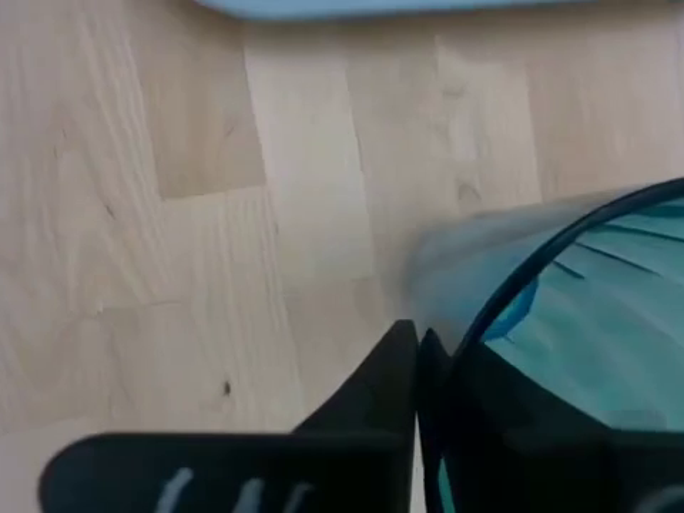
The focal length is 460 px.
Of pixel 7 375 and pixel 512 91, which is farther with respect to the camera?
pixel 512 91

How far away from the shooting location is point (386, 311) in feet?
0.731

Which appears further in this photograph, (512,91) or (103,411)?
(512,91)

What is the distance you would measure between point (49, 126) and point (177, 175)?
0.055 m

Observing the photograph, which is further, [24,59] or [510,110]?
[510,110]

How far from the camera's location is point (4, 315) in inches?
7.94

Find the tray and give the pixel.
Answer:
(442, 6)

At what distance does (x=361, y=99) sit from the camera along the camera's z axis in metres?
0.218

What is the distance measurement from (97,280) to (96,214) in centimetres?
2.8

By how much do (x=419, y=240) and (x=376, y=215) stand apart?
2.4cm

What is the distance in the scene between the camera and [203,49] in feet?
0.685

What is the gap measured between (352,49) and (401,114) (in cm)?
3.7

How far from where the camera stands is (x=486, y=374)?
75mm

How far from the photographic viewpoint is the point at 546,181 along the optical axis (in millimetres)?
232

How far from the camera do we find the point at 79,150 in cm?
20.4

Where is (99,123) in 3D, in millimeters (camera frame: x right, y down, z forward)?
(-103, -57, 204)

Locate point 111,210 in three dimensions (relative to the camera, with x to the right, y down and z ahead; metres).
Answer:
(-0.099, -0.020, 0.206)

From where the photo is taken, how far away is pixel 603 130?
0.235 metres
